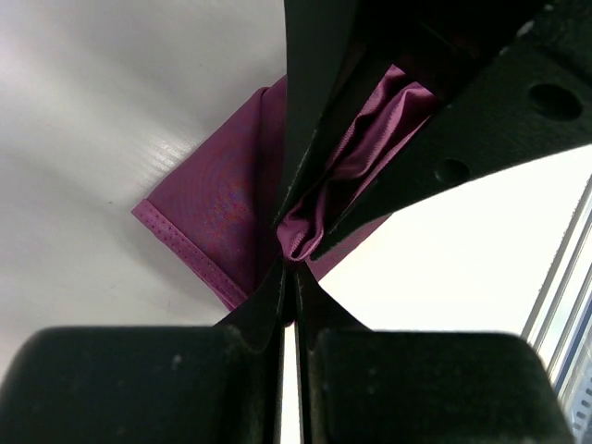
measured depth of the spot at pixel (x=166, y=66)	15.9 centimeters
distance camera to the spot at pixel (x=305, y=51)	8.5 centimeters
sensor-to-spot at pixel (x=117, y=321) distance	16.1 centimeters
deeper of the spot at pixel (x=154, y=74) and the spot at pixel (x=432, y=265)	the spot at pixel (x=432, y=265)
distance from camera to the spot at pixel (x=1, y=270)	14.2 centimeters
